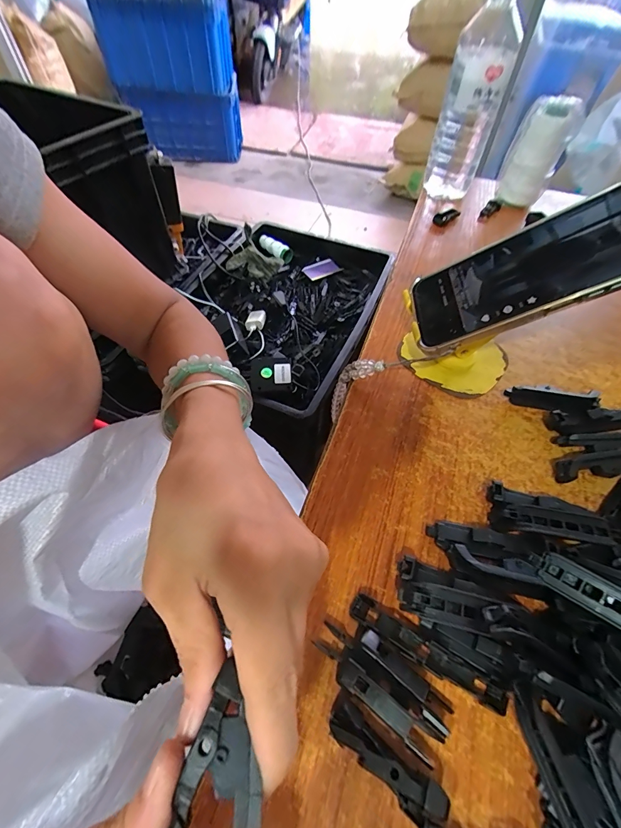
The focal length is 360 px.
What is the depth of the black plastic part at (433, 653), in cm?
19.7
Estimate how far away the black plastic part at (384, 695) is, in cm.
18.8
